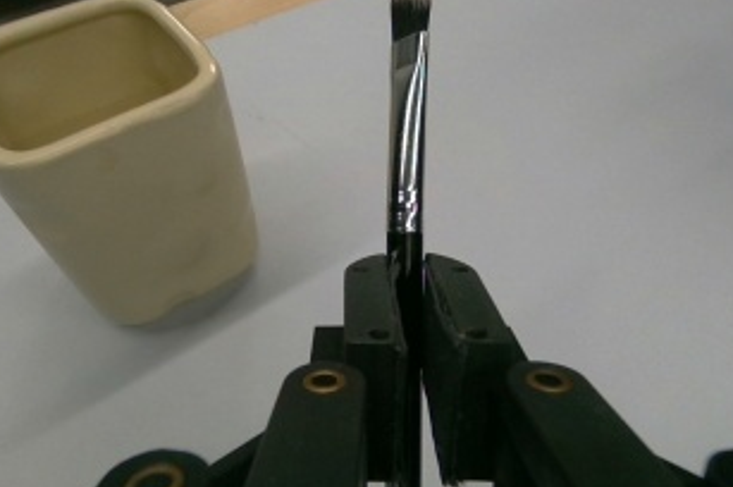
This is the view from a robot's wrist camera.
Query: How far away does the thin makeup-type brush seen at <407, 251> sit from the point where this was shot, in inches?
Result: 3.9 inches
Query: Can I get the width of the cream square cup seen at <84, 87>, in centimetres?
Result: 7.8 centimetres
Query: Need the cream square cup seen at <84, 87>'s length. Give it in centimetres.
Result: 12.6 centimetres
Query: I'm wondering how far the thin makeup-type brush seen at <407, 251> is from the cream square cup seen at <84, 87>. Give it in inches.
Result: 7.4 inches
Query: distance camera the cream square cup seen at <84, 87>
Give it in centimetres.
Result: 21.8 centimetres
